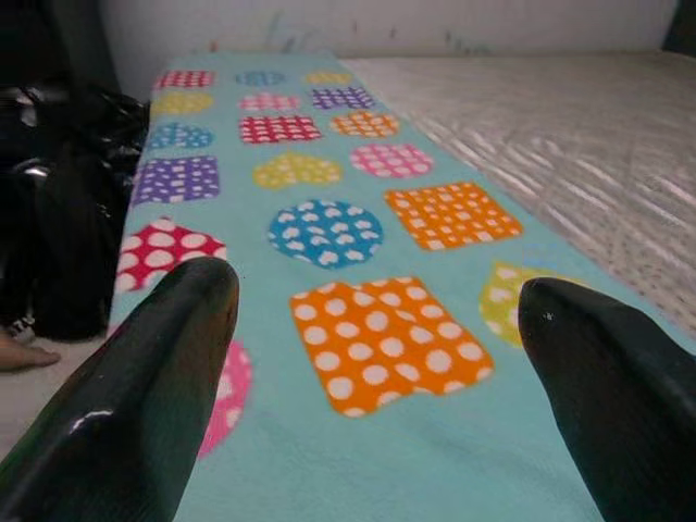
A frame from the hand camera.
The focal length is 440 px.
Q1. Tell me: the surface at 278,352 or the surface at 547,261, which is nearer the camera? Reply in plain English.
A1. Depth-wise, of the surface at 278,352 and the surface at 547,261, the nearer is the surface at 278,352.

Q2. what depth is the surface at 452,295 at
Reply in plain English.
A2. The distance between the camera and the surface at 452,295 comes out to 42.0 cm.

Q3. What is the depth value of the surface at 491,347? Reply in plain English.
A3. The surface at 491,347 is at a depth of 36.4 cm.

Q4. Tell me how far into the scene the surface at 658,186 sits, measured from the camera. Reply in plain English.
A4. Seen from the camera, the surface at 658,186 lies at a depth of 65.3 cm.

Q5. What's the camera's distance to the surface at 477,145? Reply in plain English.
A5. The scene depth at the surface at 477,145 is 76.7 cm.

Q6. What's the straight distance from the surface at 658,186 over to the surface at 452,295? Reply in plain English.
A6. Going straight from the surface at 658,186 to the surface at 452,295 covers 44.9 cm.

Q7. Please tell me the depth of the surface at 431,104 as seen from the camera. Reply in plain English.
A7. From the look of it, the surface at 431,104 is 94.8 cm from the camera.

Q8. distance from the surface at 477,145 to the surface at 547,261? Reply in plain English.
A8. The actual distance between the surface at 477,145 and the surface at 547,261 is close to 35.8 cm.

